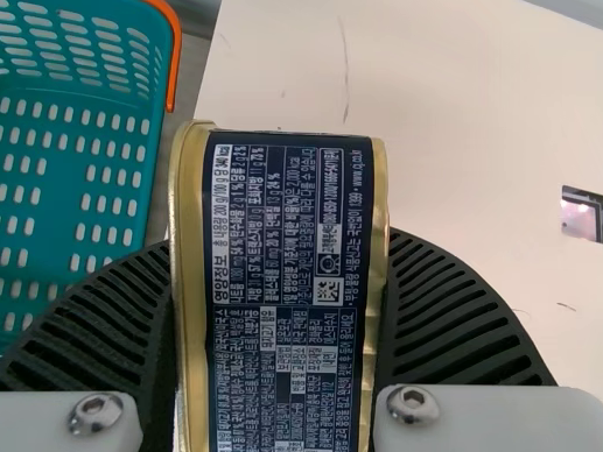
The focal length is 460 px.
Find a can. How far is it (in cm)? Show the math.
Pixel: (293, 308)
Edges: (175, 300), (381, 294)
Size in pixels = √((381 - 175)² + (300 - 294)²) = 206 px
True size ≈ 4.7 cm
Depth = focal length · true size / size in pixels = 460 · 4.7 / 206 = 10.5 cm
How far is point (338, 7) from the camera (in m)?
0.439
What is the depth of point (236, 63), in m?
0.400
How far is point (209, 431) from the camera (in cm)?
11.0
